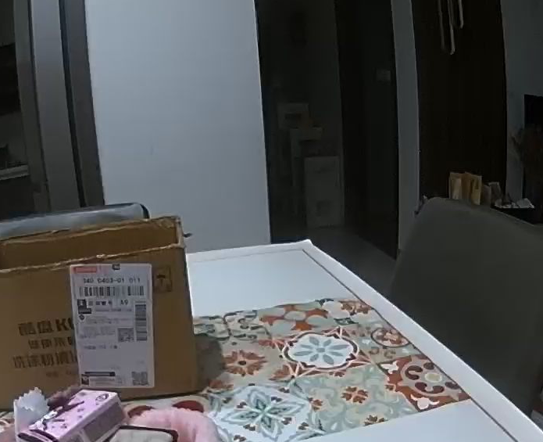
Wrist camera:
Depth reading at pixel (x=398, y=86)? Answer in m.
=> Pixel (x=398, y=86) sits about 2.86 meters away.
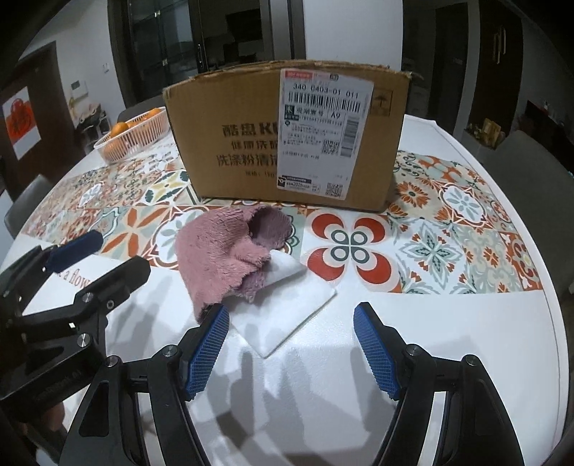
Depth reading at pixel (x=205, y=348)? Answer in m.
=> Pixel (x=205, y=348) sits about 0.08 meters away.
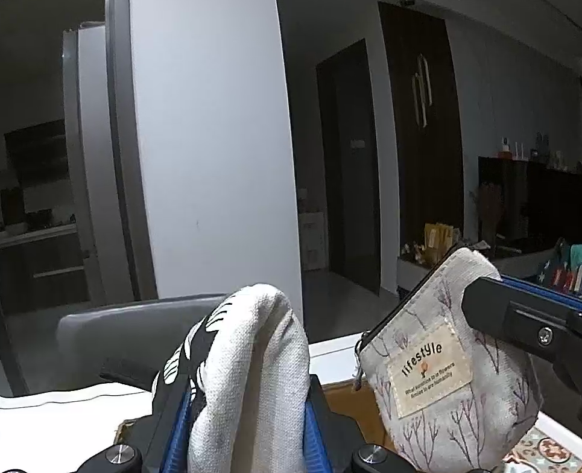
Depth reading at pixel (x=44, y=10)? Answer in m.
=> Pixel (x=44, y=10) sits about 1.49 meters away.
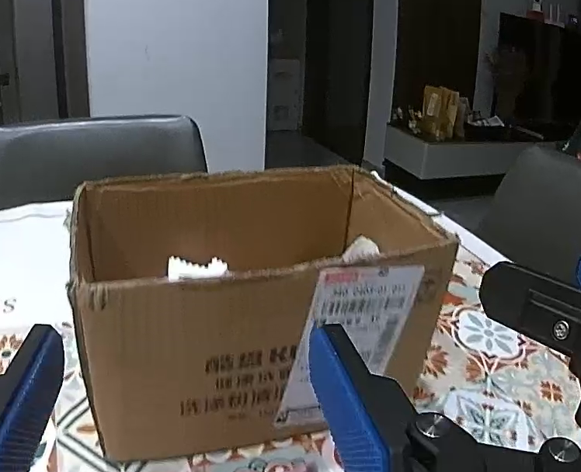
Depth reading at pixel (x=143, y=347)? Answer in m.
=> Pixel (x=143, y=347) sits about 0.24 meters away.
